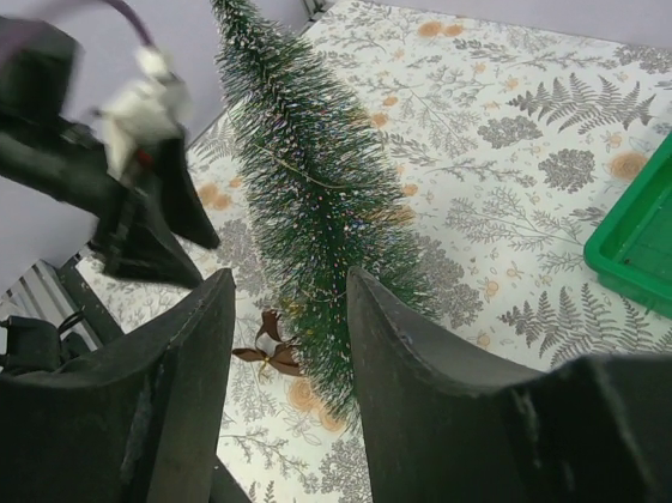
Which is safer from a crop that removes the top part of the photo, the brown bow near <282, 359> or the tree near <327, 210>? the brown bow
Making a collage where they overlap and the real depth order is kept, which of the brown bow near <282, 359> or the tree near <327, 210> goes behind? the brown bow
